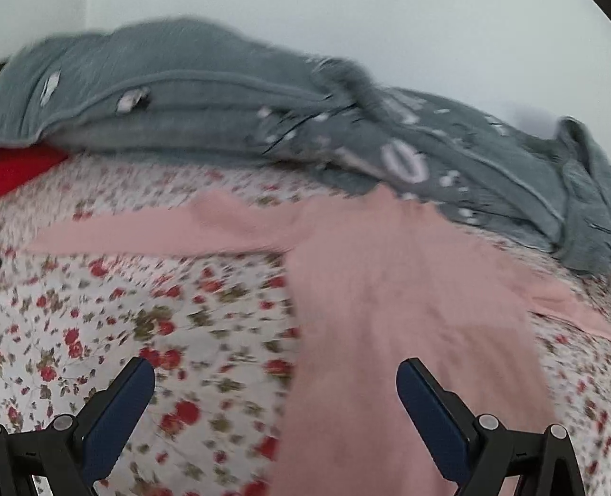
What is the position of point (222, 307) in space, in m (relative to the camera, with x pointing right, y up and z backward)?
(-0.082, -0.059, -0.278)

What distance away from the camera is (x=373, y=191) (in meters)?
0.511

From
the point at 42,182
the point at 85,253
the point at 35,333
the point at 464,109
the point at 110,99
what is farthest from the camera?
the point at 464,109

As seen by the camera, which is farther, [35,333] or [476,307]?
[476,307]

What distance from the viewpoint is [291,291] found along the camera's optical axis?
0.314m

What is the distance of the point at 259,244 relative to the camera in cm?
36.9

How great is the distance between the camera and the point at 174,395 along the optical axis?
0.194m

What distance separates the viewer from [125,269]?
0.291 m

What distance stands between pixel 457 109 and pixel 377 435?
30.80 inches

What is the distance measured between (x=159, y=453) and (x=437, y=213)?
1.795ft

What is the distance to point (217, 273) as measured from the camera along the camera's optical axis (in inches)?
12.43

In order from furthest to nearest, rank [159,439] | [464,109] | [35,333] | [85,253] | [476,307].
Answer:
[464,109] → [476,307] → [85,253] → [35,333] → [159,439]

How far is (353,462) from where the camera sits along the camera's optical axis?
177 millimetres

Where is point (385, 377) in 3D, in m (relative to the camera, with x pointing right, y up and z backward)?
(0.075, -0.115, -0.241)

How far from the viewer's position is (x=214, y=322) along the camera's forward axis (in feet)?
0.852

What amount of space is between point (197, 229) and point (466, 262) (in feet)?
1.378

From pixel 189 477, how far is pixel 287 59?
65.8 centimetres

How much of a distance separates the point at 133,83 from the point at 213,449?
55.4 cm

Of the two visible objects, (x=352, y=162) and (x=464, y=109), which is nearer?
(x=352, y=162)

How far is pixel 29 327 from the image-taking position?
0.196 m

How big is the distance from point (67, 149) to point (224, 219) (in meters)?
0.527

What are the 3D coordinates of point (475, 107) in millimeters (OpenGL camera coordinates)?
(513, 429, -692)

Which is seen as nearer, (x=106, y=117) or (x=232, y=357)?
(x=232, y=357)
